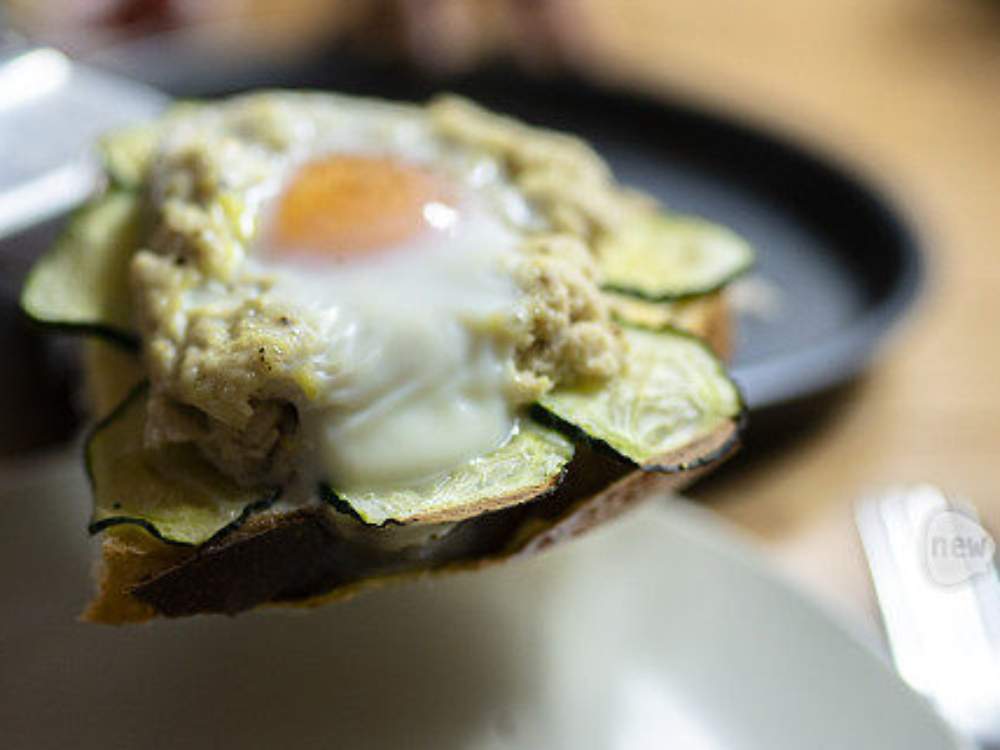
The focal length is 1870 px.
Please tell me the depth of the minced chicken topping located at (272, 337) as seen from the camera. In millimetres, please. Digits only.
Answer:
278
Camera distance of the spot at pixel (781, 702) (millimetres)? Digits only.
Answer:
300
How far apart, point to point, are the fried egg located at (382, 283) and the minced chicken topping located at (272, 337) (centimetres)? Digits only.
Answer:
2.3
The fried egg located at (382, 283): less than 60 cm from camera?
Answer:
yes
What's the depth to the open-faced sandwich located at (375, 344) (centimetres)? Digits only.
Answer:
28.4
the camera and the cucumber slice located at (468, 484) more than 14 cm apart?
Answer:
yes
